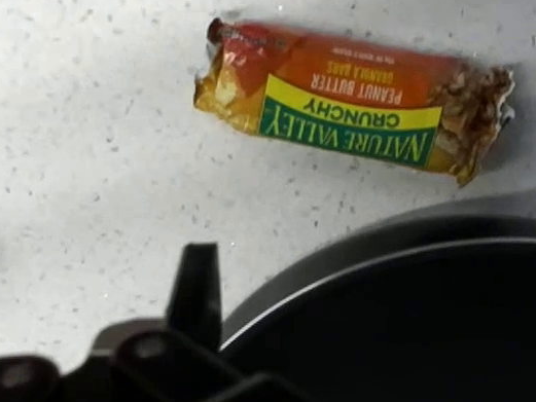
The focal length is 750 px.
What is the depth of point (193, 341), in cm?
11.8
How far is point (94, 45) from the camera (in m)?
0.294
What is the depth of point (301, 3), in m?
0.290
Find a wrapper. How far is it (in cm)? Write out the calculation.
Location: (312, 88)
Endpoints: (210, 69), (500, 129)
Span in the image = √((500 − 210)² + (129 − 69)²) = 296 px
True span ≈ 11.2 cm
Distance from the camera = focal length × true span / span in the image = 750 × 11.2 / 296 = 28.4 cm
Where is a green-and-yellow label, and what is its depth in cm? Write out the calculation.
Location: (358, 130)
Endpoints: (264, 106), (434, 138)
Span in the image = √((434 − 264)² + (138 − 106)²) = 173 px
True span ≈ 6.5 cm
Distance from the camera = focal length × true span / span in the image = 750 × 6.5 / 173 = 28.2 cm
